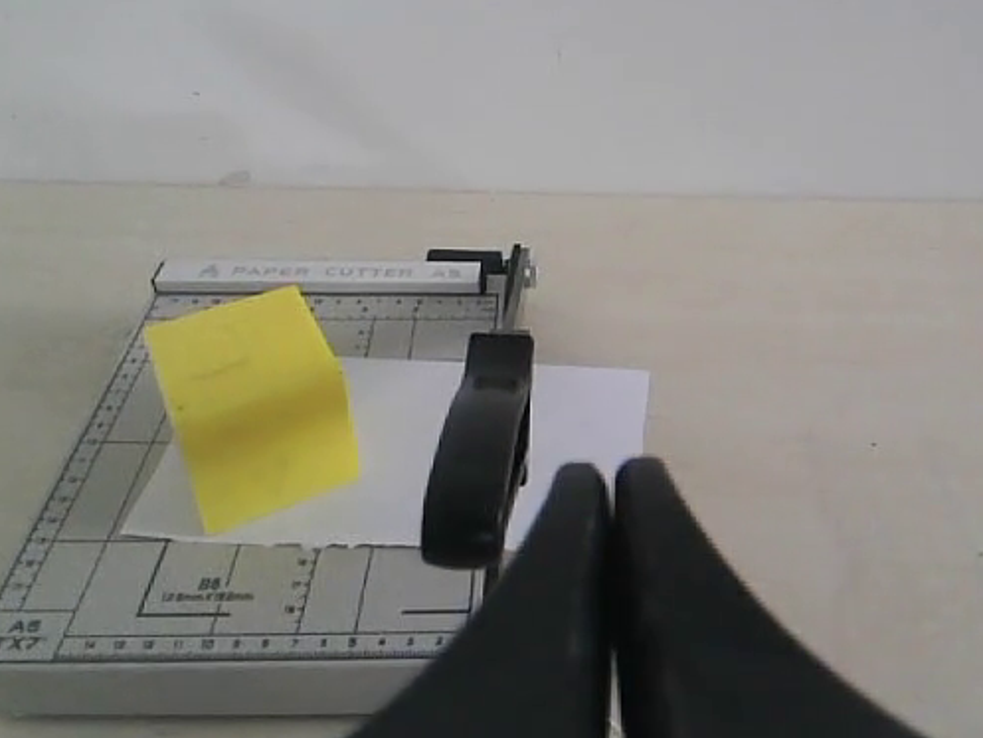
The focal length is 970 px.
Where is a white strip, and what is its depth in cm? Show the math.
Position in the image: (222, 276)
Opposite edges: (157, 275), (479, 277)
Size in pixels = √((479 - 157)² + (277 - 275)²) = 322 px
Real size ≈ 16.6 cm
Distance from the camera = focal length × real size / size in pixels = 970 × 16.6 / 322 = 50.0 cm
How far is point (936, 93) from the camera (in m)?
0.625
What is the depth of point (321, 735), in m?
0.357
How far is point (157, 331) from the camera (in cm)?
38.5
